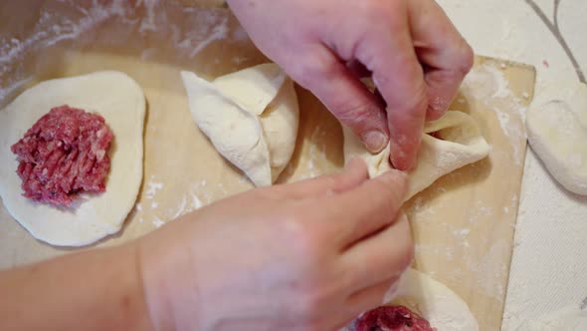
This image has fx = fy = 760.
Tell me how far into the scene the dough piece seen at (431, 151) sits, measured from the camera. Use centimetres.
around 40.3 centimetres

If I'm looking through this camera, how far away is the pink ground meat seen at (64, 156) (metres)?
around 0.433 metres

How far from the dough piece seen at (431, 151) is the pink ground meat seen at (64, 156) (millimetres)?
around 205 millimetres

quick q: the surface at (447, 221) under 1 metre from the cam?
yes

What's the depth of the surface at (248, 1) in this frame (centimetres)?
around 38.8 centimetres

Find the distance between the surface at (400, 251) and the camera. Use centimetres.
around 33.7 centimetres

